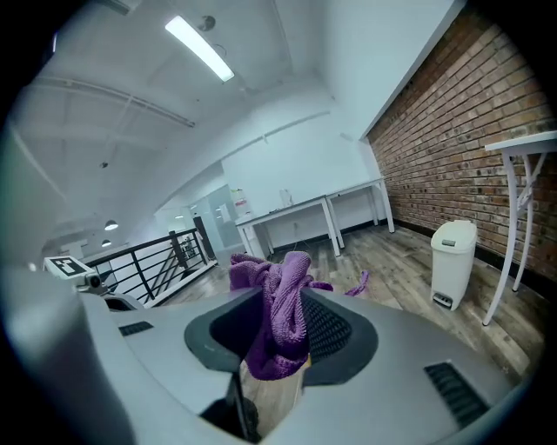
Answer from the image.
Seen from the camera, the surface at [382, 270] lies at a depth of 92 centimeters.
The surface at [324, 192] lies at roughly 203 centimeters from the camera.
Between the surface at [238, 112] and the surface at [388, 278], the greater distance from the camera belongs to the surface at [238, 112].
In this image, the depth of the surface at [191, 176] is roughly 259 centimeters.
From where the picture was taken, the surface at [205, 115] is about 219 centimeters away.
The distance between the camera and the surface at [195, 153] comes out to 248 centimeters.
